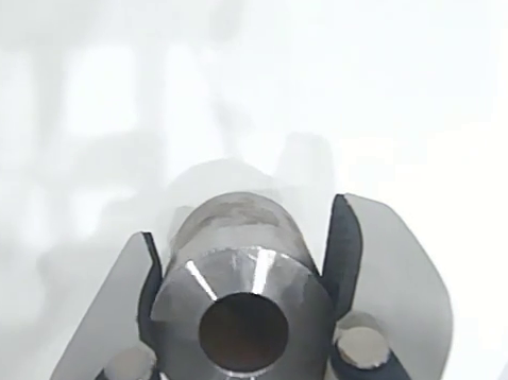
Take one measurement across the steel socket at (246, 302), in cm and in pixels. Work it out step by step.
True size: about 3.4 cm
Edges: (154, 302), (331, 302)
Apparent size = 331 - 154 = 177 px
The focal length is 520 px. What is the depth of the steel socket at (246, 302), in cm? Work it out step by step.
Depth = focal length * true size / apparent size = 520 * 3.4 / 177 = 10.0 cm
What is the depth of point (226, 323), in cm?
10.1
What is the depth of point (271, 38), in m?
0.138
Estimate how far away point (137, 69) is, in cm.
13.6
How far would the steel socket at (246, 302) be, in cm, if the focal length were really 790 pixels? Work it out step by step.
Depth = focal length * true size / apparent size = 790 * 3.4 / 177 = 15.2 cm
